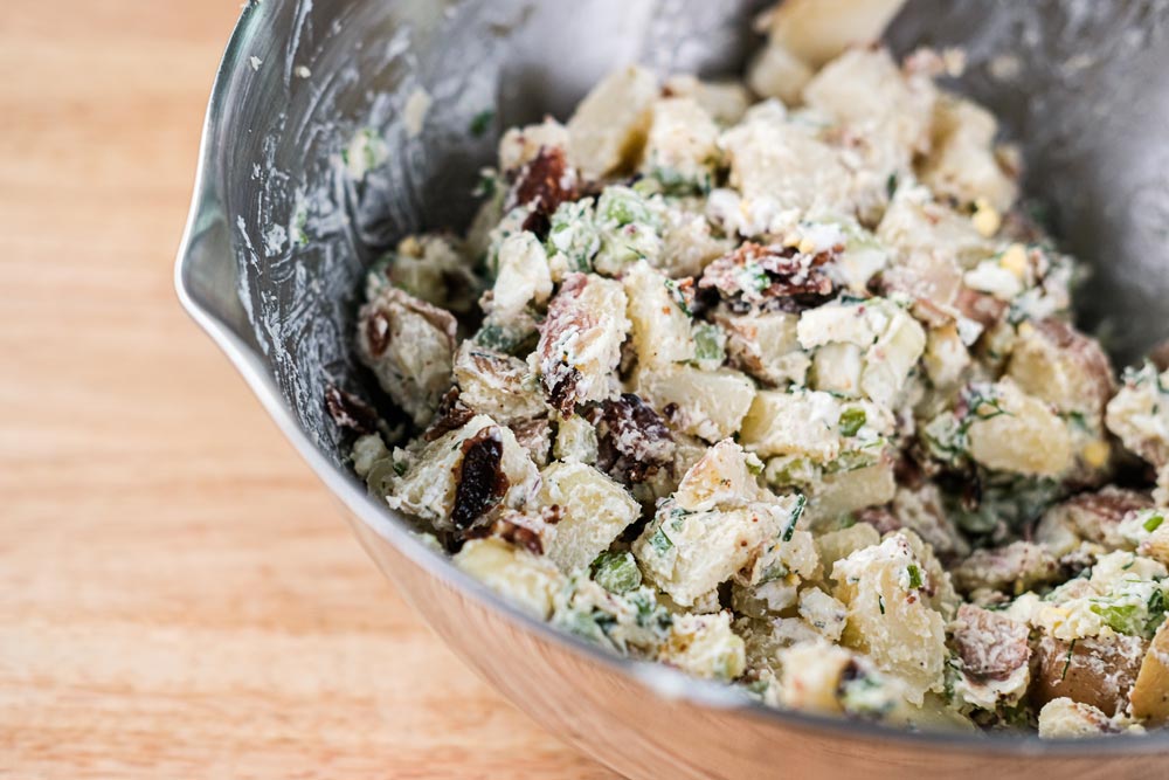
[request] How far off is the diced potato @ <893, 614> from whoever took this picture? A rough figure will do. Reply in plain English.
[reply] Estimated at 30 centimetres.
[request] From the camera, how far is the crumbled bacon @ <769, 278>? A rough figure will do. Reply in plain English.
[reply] Looks like 33 centimetres.
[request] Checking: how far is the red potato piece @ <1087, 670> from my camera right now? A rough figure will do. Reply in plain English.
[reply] The red potato piece @ <1087, 670> sits about 30 centimetres away.
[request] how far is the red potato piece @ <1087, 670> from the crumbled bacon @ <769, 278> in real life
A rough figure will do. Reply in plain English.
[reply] About 9 centimetres, straight-line.
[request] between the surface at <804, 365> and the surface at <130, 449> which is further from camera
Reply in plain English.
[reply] The surface at <130, 449> sits farther back.
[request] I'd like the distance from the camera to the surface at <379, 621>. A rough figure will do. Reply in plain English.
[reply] The surface at <379, 621> sits about 35 centimetres away.
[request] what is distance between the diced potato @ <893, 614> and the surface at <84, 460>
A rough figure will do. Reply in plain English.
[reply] Approximately 18 centimetres.
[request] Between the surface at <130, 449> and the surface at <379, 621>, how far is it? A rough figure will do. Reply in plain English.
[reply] roughly 7 centimetres
